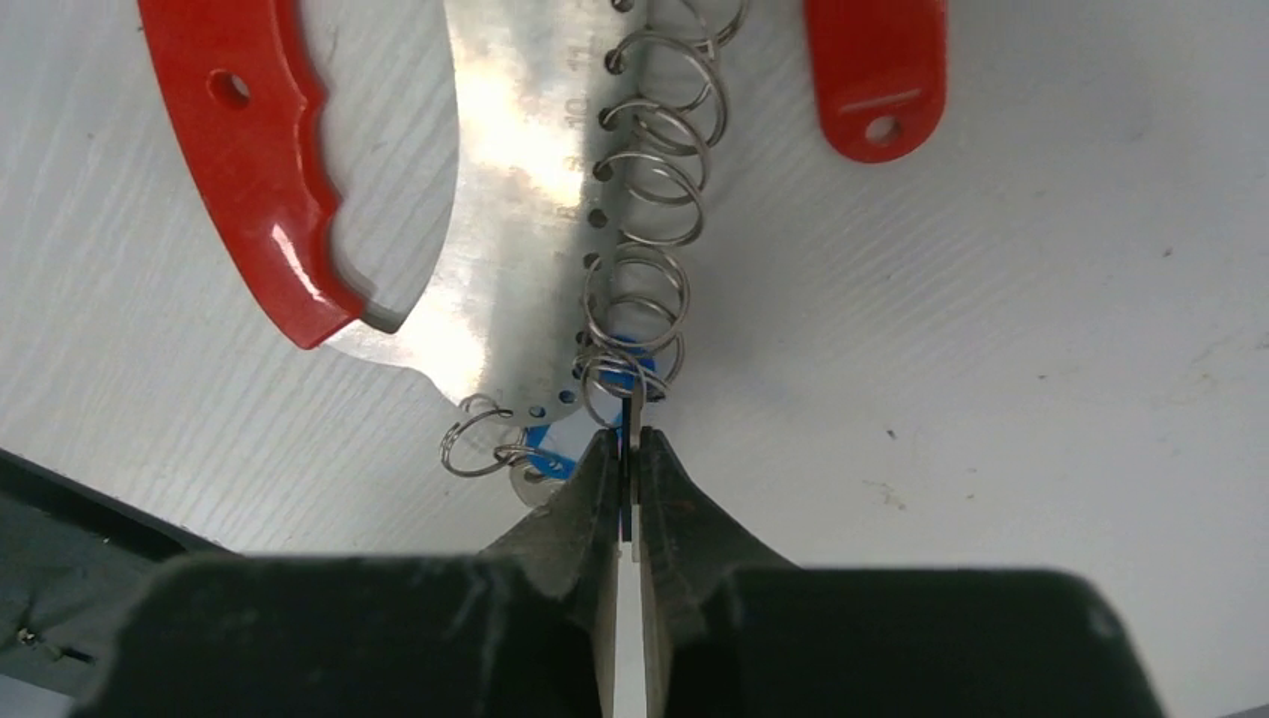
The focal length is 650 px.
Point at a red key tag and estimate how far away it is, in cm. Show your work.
Location: (876, 77)
Edges: (813, 81), (946, 81)
Apparent size = 946 − 813 = 133 px
Actual size ≈ 2.3 cm
Distance from the camera = focal length × actual size ÷ apparent size = 650 × 2.3 ÷ 133 = 11.2 cm
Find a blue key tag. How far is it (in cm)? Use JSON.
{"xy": [558, 437], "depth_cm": 18.0}
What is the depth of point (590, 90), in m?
0.124
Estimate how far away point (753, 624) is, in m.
0.031
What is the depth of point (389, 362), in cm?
16.8
